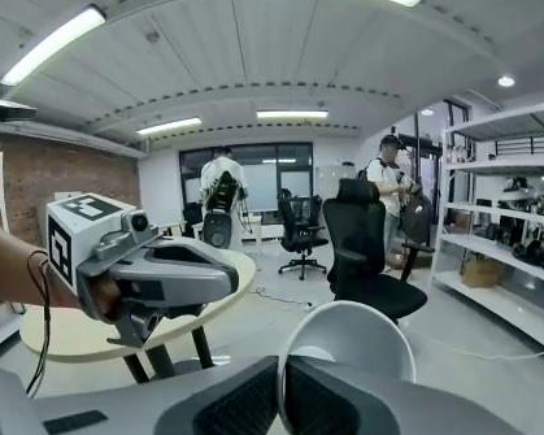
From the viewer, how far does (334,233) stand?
50.38 inches

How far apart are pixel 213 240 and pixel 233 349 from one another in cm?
134.7

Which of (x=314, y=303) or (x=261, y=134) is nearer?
(x=314, y=303)

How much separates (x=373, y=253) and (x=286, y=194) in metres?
1.512

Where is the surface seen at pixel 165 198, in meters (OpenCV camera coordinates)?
(-2.628, -0.541, 4.644)

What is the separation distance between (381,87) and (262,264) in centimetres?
351.7

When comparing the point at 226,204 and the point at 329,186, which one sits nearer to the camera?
the point at 226,204

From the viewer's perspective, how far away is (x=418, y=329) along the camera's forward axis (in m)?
1.210

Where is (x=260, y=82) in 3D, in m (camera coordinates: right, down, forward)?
(-0.201, -2.099, 2.844)

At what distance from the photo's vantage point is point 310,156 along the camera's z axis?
487.4 cm

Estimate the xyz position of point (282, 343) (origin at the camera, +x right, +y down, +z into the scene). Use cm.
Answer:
(6.7, 92.7, 125.8)

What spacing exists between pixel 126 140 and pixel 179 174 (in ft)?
4.859

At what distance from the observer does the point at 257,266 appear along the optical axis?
2.983m

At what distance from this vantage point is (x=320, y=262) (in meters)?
2.918

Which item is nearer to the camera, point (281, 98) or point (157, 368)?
point (157, 368)

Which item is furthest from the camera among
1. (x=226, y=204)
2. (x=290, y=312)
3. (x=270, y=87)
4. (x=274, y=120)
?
(x=274, y=120)

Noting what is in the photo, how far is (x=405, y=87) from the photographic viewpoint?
258.5 centimetres

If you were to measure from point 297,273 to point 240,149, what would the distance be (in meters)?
3.438

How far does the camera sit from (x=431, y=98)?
2593mm

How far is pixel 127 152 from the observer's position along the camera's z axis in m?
3.814

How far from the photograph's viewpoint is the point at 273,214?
4.968 meters

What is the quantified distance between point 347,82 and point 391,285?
3.094 meters

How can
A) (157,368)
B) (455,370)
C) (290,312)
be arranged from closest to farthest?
(157,368) → (455,370) → (290,312)
